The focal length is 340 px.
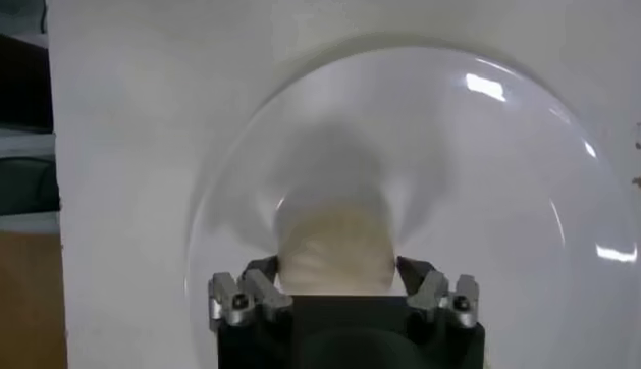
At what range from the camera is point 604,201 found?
0.244 metres

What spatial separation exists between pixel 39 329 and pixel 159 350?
1021 millimetres

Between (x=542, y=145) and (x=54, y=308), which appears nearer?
(x=542, y=145)

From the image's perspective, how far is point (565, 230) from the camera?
24.7 cm

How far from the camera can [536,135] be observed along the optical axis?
9.59 inches

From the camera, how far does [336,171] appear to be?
237 millimetres

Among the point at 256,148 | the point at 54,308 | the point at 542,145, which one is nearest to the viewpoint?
the point at 256,148

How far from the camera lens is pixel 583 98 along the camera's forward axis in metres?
0.258

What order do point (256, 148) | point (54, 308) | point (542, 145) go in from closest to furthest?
point (256, 148), point (542, 145), point (54, 308)

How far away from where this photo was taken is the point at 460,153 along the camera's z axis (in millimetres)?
245

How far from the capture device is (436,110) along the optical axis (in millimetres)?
241

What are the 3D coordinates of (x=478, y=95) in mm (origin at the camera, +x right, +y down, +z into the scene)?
(113, -64, 240)

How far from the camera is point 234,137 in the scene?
23.8 centimetres

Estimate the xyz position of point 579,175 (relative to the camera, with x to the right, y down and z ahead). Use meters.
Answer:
(0.190, -0.006, 0.244)

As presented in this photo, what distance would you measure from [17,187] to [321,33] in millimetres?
825

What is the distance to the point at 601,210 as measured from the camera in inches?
9.63

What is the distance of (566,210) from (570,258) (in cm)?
3.6

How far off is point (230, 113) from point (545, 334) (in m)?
0.280

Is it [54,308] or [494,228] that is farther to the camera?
[54,308]

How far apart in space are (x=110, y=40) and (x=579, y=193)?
1.156 feet

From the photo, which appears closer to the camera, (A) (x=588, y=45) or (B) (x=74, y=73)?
(B) (x=74, y=73)

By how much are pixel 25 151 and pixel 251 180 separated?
772 mm

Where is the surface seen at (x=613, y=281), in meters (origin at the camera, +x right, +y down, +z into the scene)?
(0.215, 0.071, 0.243)
